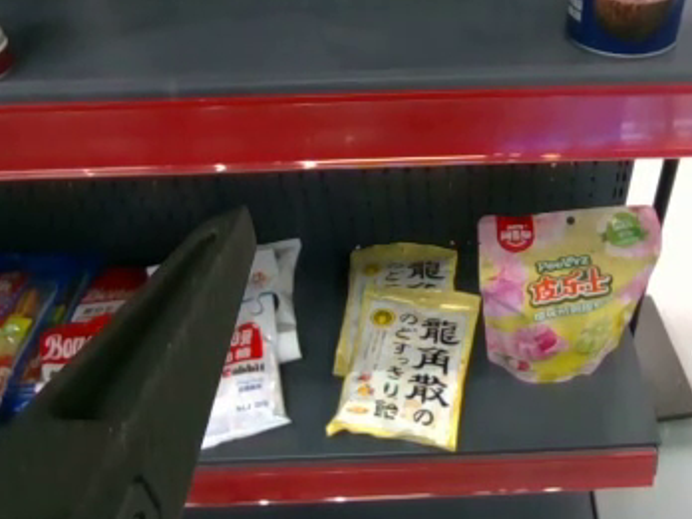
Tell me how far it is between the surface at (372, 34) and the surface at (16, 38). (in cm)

22.1 centimeters

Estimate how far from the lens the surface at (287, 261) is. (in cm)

81.9 centimeters

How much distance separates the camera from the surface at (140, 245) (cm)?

89.9 centimeters

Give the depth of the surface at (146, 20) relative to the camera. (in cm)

44.4 centimeters

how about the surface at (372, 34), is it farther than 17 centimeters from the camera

yes

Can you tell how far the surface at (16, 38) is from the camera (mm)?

441 millimeters

